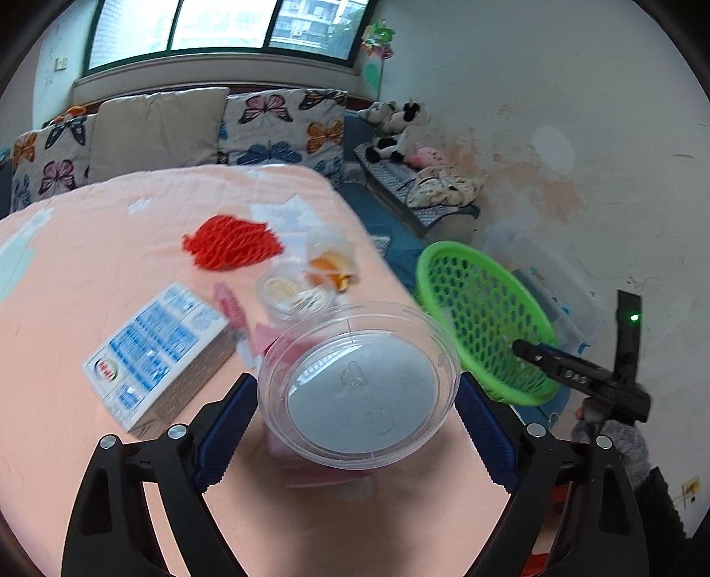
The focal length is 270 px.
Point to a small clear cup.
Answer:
[292,292]

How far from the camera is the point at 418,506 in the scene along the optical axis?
0.507 feet

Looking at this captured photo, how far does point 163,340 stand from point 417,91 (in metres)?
1.54

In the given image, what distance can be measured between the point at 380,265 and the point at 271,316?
0.16 metres

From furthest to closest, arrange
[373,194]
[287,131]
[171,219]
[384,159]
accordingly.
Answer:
[373,194] > [384,159] > [287,131] > [171,219]

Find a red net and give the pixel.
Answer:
[232,243]

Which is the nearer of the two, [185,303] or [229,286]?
[185,303]

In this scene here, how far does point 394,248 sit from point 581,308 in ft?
2.34

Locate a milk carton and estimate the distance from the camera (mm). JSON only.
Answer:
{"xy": [159, 354], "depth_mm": 142}

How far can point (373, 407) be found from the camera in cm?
11.5

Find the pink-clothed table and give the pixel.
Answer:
(88, 266)

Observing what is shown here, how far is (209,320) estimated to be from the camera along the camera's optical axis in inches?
6.68

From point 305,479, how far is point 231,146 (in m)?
1.12

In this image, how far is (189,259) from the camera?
257mm

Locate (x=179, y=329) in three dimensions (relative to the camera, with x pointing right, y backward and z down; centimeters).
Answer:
(-11.8, -15.8, 1.8)

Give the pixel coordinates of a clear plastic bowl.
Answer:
(359, 384)

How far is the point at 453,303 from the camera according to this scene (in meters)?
0.48

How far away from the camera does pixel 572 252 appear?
0.70 metres

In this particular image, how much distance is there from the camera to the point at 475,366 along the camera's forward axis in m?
0.24

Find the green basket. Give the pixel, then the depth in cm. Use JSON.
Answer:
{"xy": [483, 320], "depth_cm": 46.8}

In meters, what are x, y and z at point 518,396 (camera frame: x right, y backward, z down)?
(0.172, -0.237, 0.098)

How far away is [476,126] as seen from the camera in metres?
0.91

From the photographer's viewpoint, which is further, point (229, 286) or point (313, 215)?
point (313, 215)
